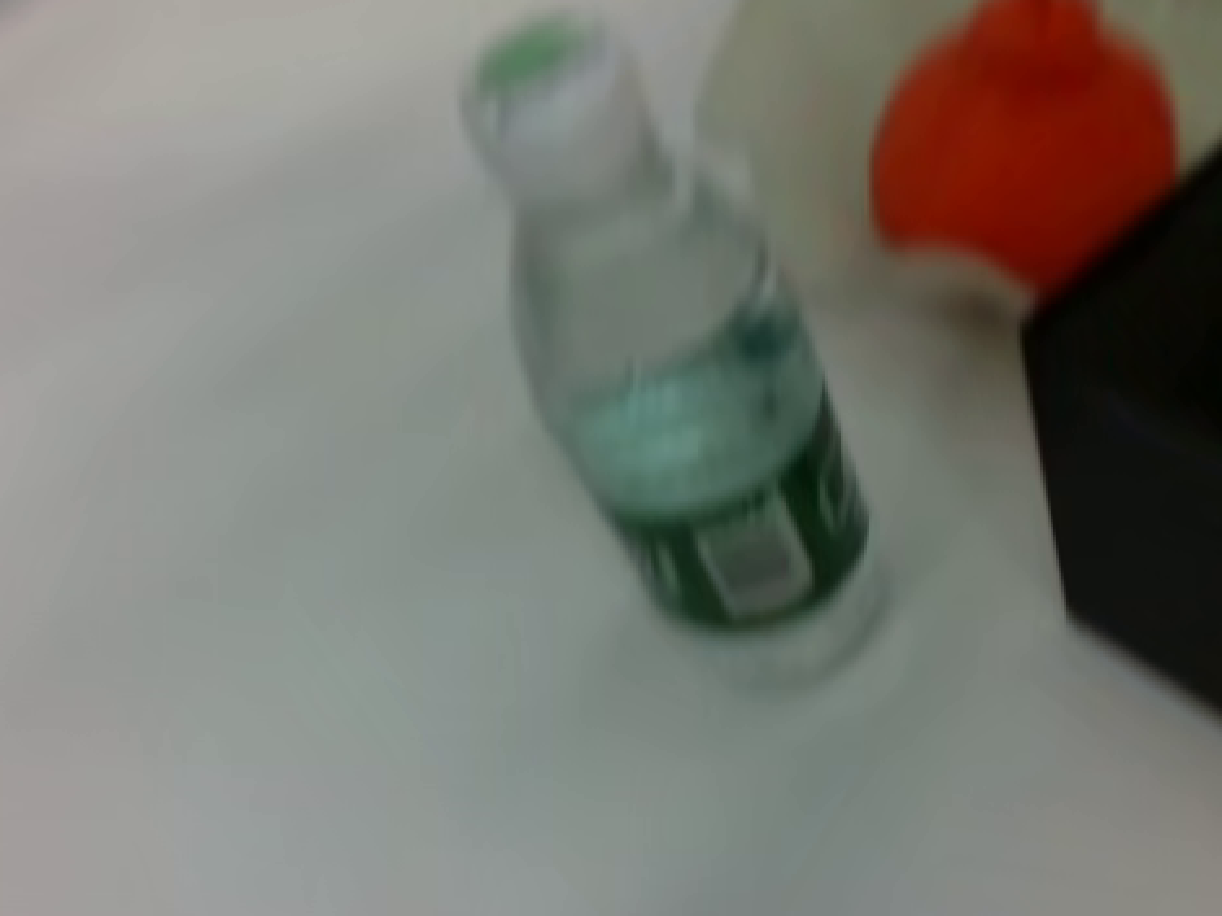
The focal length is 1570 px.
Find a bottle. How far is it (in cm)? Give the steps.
Pixel: (670, 364)
Edge pixels: (542, 414), (786, 293)
Span in pixels = sqrt((786 - 542)^2 + (414 - 293)^2) = 272 px
Actual span: about 5.5 cm
Distance from the camera = focal length * actual span / span in pixels = 1570 * 5.5 / 272 = 31.7 cm
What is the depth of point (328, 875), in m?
0.41
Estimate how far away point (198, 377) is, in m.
0.55
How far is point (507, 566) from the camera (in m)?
0.45
